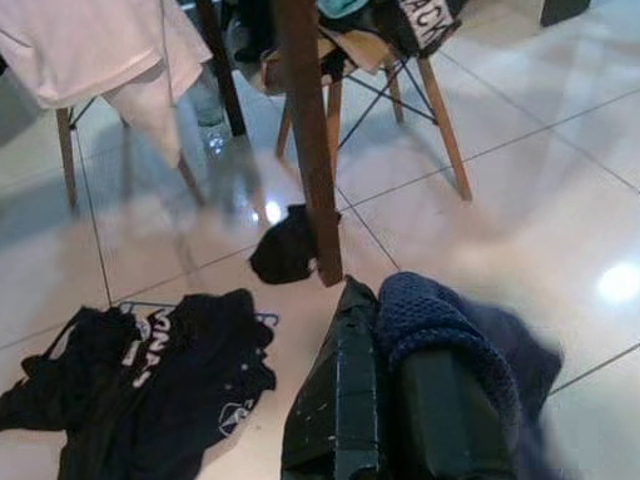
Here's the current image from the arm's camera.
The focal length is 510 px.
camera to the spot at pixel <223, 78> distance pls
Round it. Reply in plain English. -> Along the camera's viewing axis, the spot at pixel <223, 78> is 118 cm out.
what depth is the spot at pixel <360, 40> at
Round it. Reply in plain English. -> Relative to the camera, the spot at pixel <360, 40> sits at a depth of 73 cm.
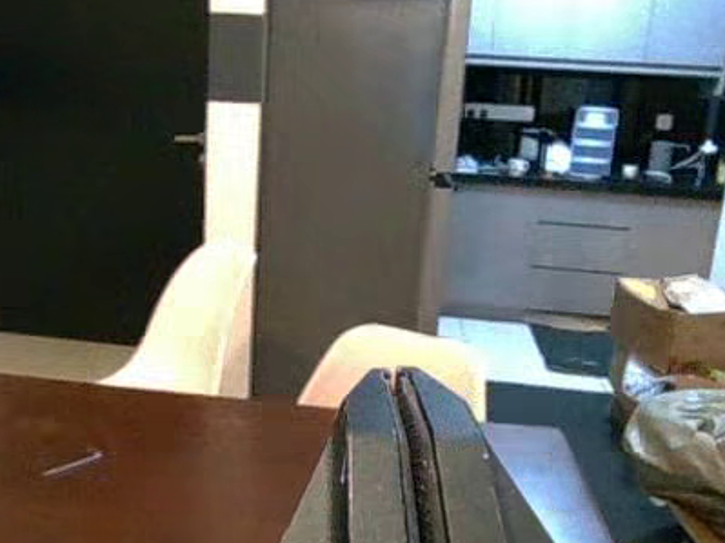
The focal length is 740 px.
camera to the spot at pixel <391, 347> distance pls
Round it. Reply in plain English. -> Along the camera's viewing axis, the spot at pixel <391, 347> is 92 cm out.
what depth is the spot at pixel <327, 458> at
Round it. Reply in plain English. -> Relative to the camera, the spot at pixel <327, 458> sits at a depth of 9 cm.
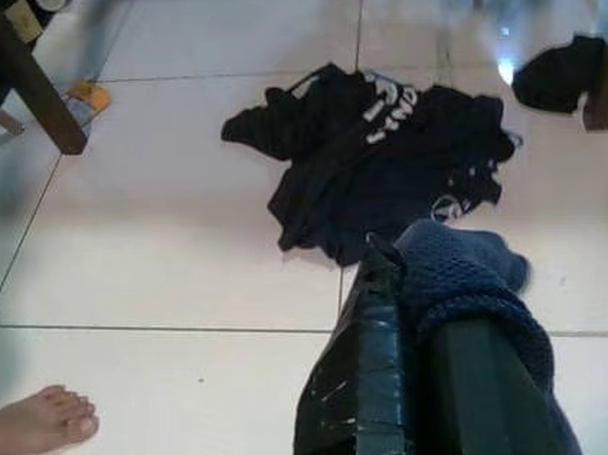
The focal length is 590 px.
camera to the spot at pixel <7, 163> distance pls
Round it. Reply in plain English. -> Along the camera's viewing axis, the spot at pixel <7, 163> is 108 cm out.
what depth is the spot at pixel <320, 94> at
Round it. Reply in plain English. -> Relative to the camera, the spot at pixel <320, 94> sits at a depth of 100 cm.
